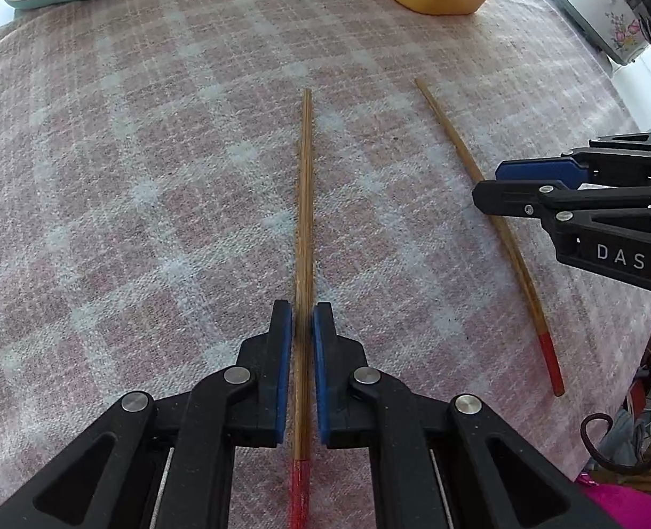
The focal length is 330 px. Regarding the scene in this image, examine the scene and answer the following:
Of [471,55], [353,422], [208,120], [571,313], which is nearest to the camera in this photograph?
[353,422]

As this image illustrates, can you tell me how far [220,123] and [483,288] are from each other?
16.0cm

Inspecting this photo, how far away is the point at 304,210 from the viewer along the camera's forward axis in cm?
14.4

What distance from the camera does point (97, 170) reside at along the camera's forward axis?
0.404 ft

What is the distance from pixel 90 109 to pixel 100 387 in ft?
0.455

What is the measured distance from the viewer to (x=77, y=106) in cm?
12.4

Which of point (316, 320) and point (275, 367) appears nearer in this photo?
point (275, 367)

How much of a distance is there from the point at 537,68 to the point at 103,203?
0.386 meters

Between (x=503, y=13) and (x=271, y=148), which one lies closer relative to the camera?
(x=271, y=148)

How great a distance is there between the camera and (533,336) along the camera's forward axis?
0.167 metres

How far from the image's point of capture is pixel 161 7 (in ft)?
0.487

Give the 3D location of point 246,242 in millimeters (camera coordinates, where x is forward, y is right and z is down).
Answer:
(136, -33, -9)

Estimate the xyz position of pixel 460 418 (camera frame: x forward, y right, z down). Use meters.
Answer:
(0.069, 0.033, 0.038)

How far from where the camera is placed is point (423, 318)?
150 mm

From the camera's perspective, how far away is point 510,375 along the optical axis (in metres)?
0.158

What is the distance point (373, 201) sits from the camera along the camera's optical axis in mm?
156

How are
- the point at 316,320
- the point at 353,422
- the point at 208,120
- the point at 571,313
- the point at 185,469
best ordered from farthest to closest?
the point at 571,313, the point at 208,120, the point at 316,320, the point at 353,422, the point at 185,469

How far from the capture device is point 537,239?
183mm

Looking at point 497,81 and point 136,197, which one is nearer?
point 136,197

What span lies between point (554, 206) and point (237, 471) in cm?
16.7

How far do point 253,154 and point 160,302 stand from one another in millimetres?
79

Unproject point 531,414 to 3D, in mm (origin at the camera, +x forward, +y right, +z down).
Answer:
(157, 126, 95)

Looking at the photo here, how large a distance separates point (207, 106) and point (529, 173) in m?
0.179
